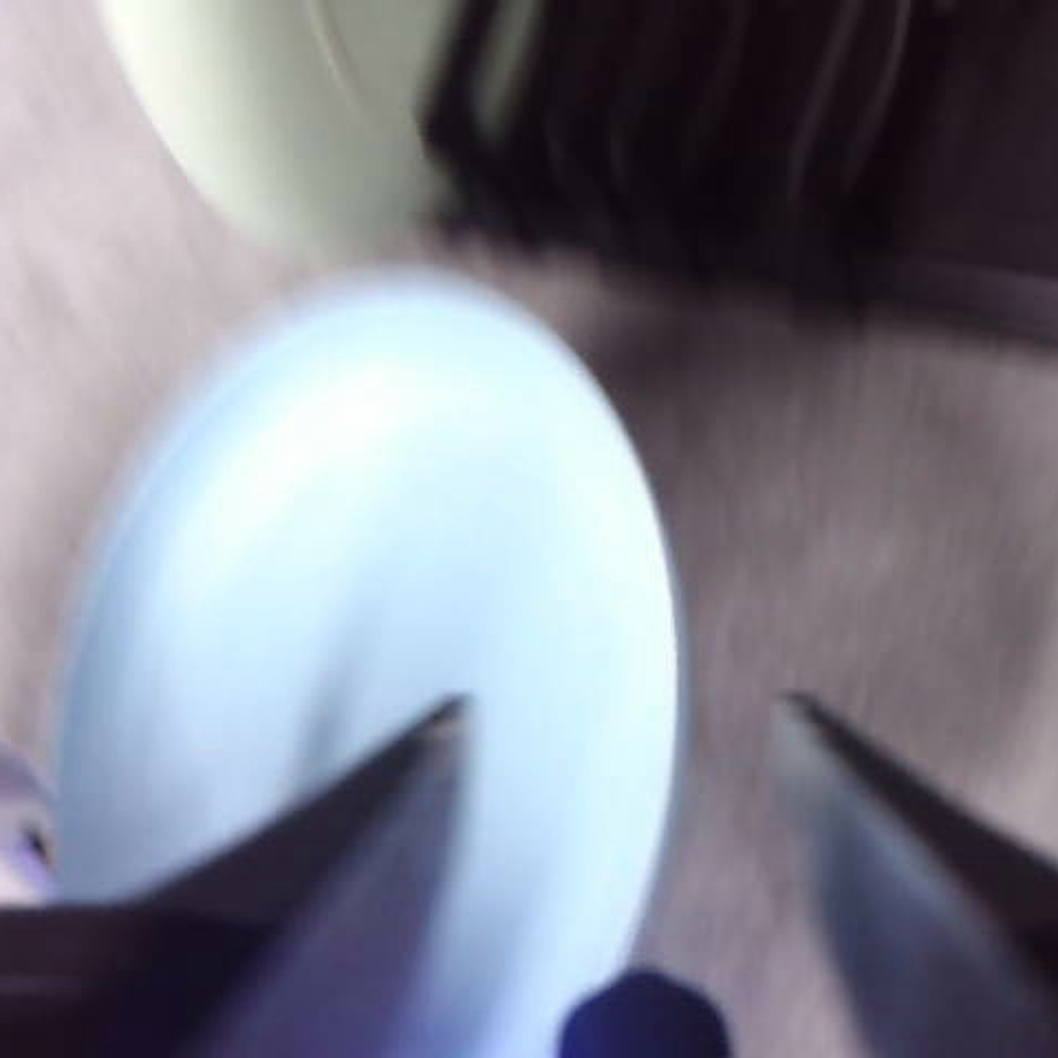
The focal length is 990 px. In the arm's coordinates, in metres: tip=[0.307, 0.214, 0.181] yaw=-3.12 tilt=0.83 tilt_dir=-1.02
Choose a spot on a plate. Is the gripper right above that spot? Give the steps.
Plate: at (371, 664)
Going straight down, the gripper lands at: (922, 790)
Offset right in the image ≈ -0.125 m
Offset up in the image ≈ 0.031 m
Image right, in the arm's axes = (cos(yaw), sin(yaw)) = (cos(-3.12), sin(-3.12)) = (-1.000, -0.022)
Image up, in the arm's axes = (-sin(yaw), cos(yaw)) = (0.022, -1.000)
Move = offset right × image right + offset up × image up = -0.125 × (-1.000, -0.022) + 0.031 × (0.022, -1.000) = (0.126, -0.028) m
Target = tip + move = (0.307, 0.214) + (0.126, -0.028) = (0.433, 0.186) m
Length of the move = √(0.126² + (-0.028)²) = 0.129 m
Lined up (within 0.02 m)? 0.129 ≥ 0.02, so no
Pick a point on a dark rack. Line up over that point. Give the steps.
Dark rack: at (743, 155)
Going straight down, the gripper lands at: (922, 790)
Offset right in the image ≈ -0.036 m
Offset up in the image ≈ 0.206 m
Image right, in the arm's axes = (cos(yaw), sin(yaw)) = (cos(-3.12), sin(-3.12)) = (-1.000, -0.022)
Image up, in the arm's axes = (-sin(yaw), cos(yaw)) = (0.022, -1.000)
Move = offset right × image right + offset up × image up = -0.036 × (-1.000, -0.022) + 0.206 × (0.022, -1.000) = (0.041, -0.205) m
Target = tip + move = (0.307, 0.214) + (0.041, -0.205) = (0.348, 0.009) m
Length of the move = √(0.041² + (-0.205)²) = 0.209 m
Lined up before the move (within 0.02 m)? 0.209 ≥ 0.02, so no
